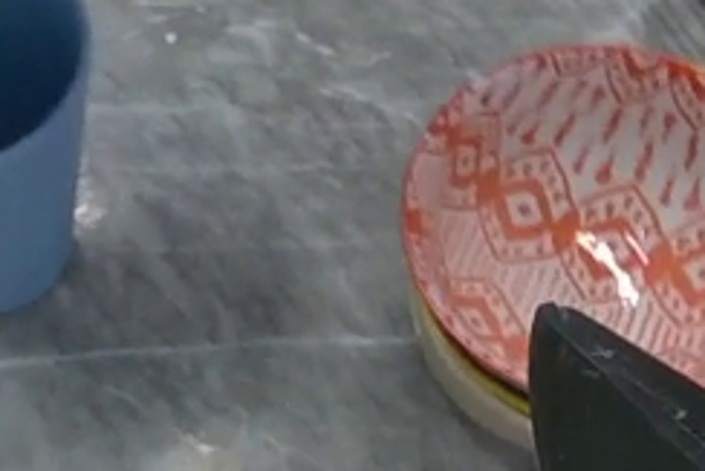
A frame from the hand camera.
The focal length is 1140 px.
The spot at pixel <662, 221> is 7.9cm above the countertop.
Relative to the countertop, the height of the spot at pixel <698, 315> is 8.3cm.
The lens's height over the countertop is 39.6cm.
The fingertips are 25.6cm off the countertop.
